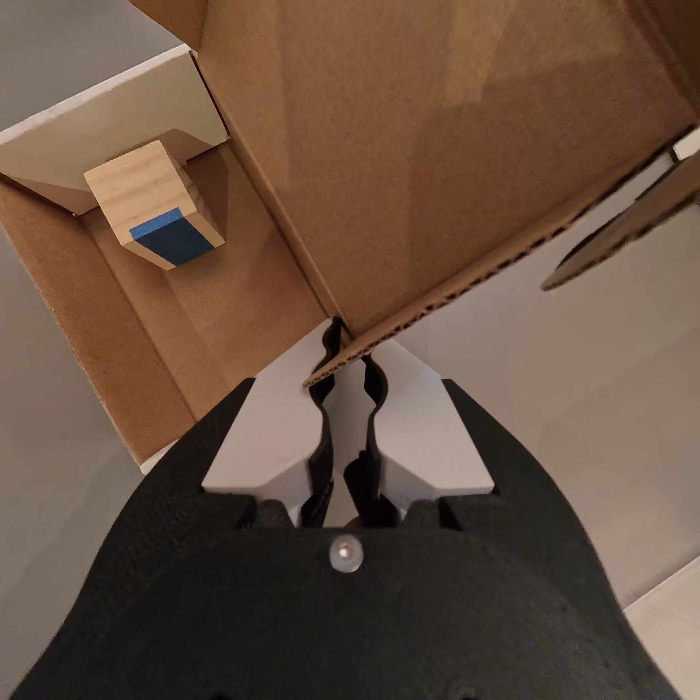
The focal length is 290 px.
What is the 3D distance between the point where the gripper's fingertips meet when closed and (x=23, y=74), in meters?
0.257

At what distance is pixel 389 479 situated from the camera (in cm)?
7.1

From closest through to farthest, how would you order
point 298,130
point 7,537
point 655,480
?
point 298,130
point 7,537
point 655,480

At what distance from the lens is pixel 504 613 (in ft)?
0.141

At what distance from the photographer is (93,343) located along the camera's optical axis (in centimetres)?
13.0

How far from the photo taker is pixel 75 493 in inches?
6.63

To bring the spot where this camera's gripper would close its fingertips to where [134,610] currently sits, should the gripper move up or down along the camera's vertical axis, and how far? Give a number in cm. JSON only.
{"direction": "down", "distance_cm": 5.3}

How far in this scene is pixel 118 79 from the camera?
0.127 meters

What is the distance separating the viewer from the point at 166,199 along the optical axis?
13.8cm

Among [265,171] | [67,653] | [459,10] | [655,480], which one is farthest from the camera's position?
[655,480]

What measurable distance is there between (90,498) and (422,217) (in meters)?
0.226

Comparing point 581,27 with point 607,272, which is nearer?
point 581,27

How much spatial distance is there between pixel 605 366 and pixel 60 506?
13.36 inches

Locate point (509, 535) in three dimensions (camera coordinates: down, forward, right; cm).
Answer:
(3.5, 5.6, 3.0)

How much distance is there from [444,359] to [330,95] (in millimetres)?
142

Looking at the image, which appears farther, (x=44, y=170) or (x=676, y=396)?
(x=676, y=396)

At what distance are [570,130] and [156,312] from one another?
19.8cm

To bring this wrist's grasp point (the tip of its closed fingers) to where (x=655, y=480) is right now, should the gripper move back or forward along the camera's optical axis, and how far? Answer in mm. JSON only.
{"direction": "forward", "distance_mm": 33}

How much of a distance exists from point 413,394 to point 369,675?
0.060 meters

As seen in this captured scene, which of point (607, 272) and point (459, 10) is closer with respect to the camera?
point (459, 10)

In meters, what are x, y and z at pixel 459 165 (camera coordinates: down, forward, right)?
(-0.048, 0.076, 0.028)

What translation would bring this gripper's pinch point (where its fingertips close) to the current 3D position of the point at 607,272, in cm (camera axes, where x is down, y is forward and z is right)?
(-3.6, 4.1, 16.9)

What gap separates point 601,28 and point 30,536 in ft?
0.984

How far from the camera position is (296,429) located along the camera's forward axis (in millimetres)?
77

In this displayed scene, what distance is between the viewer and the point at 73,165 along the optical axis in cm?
14.4

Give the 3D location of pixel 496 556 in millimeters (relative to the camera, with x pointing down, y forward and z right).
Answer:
(35, 49, 25)

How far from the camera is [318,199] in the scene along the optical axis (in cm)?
11.4
